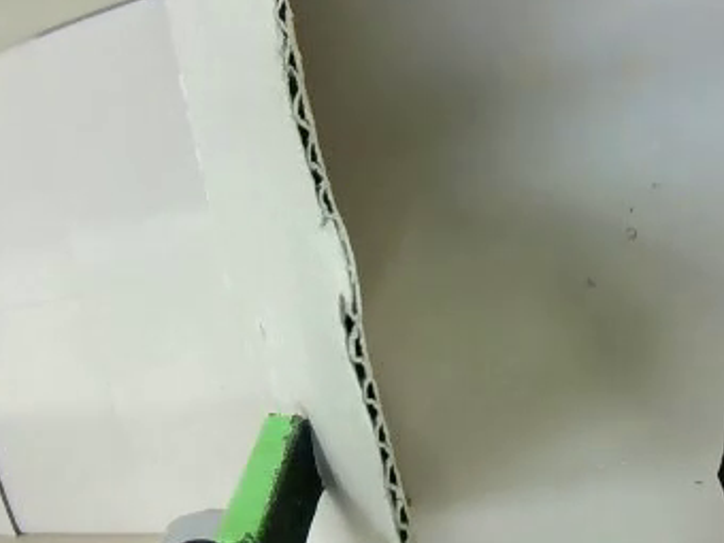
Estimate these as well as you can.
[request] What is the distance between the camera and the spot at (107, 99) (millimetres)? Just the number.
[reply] 326
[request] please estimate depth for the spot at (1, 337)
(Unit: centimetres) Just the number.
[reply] 36.6
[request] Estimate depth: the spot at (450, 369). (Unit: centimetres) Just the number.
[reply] 31.4
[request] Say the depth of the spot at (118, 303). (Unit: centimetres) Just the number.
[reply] 34.3
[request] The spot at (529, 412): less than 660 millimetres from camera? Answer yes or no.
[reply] yes
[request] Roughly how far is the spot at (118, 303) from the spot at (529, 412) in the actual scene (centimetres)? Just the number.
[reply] 18.8
